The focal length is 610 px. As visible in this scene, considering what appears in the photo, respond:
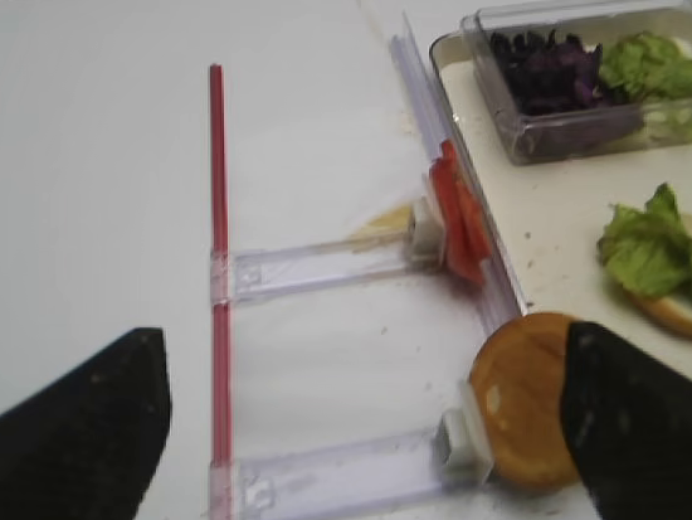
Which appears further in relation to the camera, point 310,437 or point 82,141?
point 82,141

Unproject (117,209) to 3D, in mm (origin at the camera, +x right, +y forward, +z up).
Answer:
(-166, 454, 37)

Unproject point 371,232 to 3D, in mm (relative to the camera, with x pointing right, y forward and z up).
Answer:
(18, 435, 20)

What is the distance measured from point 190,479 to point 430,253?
0.638 ft

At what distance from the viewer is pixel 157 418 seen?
11.7 centimetres

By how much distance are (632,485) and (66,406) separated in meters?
0.084

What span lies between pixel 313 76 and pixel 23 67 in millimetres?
258

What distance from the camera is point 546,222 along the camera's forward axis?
0.432 m

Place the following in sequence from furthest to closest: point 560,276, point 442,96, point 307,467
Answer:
point 442,96 > point 560,276 > point 307,467

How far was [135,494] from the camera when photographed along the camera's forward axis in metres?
0.109

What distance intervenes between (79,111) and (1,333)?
20.5 centimetres

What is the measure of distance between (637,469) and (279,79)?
48.7 cm

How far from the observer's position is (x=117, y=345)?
0.356ft

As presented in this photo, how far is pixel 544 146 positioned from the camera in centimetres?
44.6

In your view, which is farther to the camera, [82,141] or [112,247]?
[82,141]

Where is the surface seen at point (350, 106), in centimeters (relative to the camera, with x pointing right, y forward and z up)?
(0.4, 51.0, 12.9)

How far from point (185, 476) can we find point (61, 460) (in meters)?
0.281

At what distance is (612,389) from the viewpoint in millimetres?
100

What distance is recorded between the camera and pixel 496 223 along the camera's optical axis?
0.432m

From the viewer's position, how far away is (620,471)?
99 mm

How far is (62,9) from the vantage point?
1.968 ft

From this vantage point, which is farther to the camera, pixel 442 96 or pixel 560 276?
pixel 442 96

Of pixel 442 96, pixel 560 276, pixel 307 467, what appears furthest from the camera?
pixel 442 96
